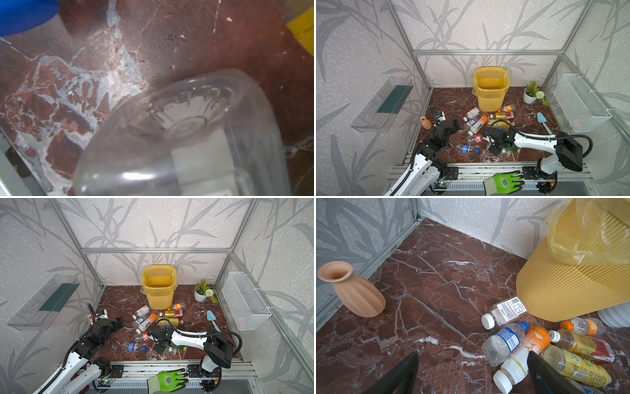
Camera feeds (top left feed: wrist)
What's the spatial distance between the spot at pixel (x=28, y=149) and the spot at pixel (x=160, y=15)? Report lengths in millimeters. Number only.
98
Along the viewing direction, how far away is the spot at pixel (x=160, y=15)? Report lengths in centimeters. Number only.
11.8
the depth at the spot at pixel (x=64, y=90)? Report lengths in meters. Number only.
0.139
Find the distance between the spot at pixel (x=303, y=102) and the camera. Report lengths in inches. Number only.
4.3
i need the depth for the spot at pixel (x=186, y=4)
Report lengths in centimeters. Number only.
11.4
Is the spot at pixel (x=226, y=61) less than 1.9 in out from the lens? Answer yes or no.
No
